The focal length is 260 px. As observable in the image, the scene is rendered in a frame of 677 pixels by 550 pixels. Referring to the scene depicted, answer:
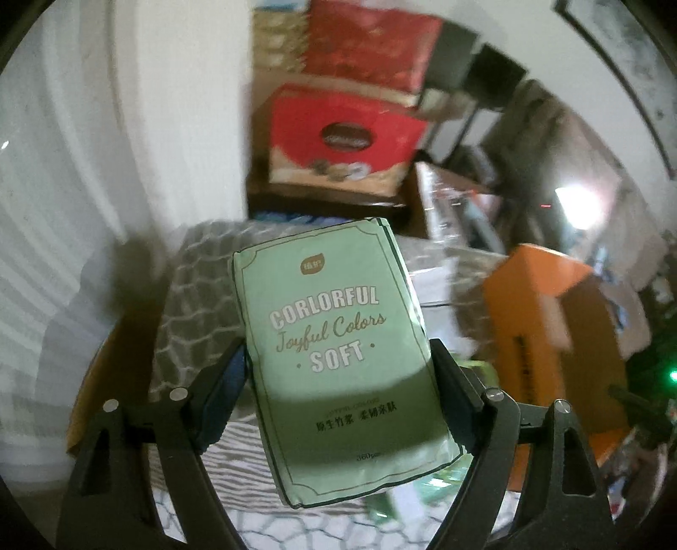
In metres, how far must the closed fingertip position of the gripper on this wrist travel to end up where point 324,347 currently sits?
0.033

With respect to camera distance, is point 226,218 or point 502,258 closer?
point 502,258

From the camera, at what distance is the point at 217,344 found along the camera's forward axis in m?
0.230

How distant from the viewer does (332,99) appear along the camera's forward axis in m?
0.440

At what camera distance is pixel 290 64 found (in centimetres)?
44.1

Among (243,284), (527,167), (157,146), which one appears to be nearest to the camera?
(243,284)

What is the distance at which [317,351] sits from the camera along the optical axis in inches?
3.87

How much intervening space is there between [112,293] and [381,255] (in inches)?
16.90

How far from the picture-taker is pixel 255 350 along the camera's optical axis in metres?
0.099

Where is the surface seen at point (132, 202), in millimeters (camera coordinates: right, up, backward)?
(-245, 85, -236)

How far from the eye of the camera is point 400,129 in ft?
1.622

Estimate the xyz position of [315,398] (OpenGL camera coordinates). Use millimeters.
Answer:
(-8, -48, -91)

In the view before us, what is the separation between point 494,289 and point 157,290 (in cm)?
53.3

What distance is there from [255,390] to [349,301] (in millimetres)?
53

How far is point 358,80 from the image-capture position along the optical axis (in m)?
0.470

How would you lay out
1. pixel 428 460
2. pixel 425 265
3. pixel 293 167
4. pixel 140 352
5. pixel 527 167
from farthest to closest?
pixel 527 167, pixel 293 167, pixel 140 352, pixel 425 265, pixel 428 460

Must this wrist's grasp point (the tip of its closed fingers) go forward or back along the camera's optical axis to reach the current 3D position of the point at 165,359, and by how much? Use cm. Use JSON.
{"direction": "forward", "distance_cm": 7.8}

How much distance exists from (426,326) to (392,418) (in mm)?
181

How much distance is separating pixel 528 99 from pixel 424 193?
0.737m

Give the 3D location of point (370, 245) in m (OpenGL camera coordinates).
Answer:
(0.015, 0.012, -0.118)

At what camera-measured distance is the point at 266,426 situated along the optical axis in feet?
0.284

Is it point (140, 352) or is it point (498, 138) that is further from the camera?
point (498, 138)

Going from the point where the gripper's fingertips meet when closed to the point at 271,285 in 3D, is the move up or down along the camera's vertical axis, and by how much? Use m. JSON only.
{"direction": "up", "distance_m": 0.029}

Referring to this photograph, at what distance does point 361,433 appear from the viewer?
0.085 metres

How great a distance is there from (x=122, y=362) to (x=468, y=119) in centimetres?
120.0

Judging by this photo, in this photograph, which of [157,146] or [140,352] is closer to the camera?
[157,146]

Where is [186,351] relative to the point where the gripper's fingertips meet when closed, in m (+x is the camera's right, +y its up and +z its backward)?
(-0.146, -0.043, -0.087)
